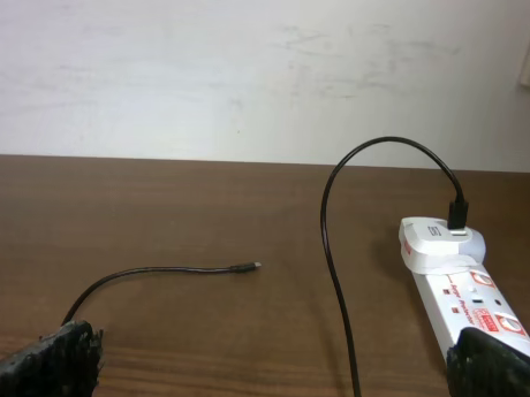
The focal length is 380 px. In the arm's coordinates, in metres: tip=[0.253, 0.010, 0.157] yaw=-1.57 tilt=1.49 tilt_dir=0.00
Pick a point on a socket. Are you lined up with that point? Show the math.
Socket: pixel (464, 289)
Going straight down, the gripper lands: below the image
Gap right in the image ≈ 0.161 m
Gap up in the image ≈ 0.183 m
Image right, in the arm's axes = (cos(yaw), sin(yaw)) = (cos(-1.57), sin(-1.57)) = (0.001, -1.000)
Image up, in the arm's axes = (-sin(yaw), cos(yaw)) = (1.000, 0.001)
Move = gap right × image right + gap up × image up = 0.161 × (0.001, -1.000) + 0.183 × (1.000, 0.001) = (0.183, -0.161) m
Target = tip + move = (0.253, 0.010) + (0.183, -0.161) = (0.436, -0.151) m
Length of the move = √(0.183² + (-0.161)²) = 0.244 m
Lined up (within 0.02 m)? 0.244 ≥ 0.02, so no
